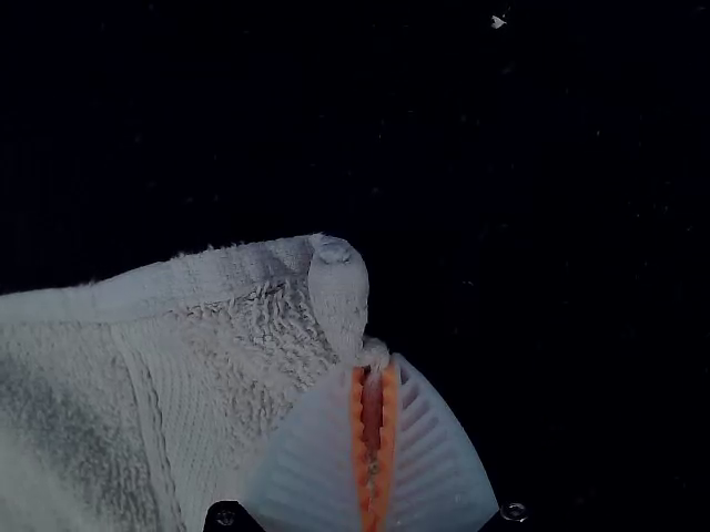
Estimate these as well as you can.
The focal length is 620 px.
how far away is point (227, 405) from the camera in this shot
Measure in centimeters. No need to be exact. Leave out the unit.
13

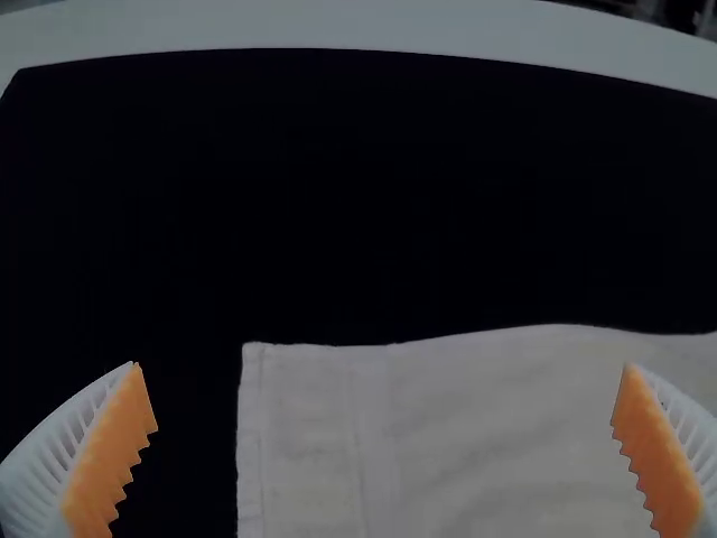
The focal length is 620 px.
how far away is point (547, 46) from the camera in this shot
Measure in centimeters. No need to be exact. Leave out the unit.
74

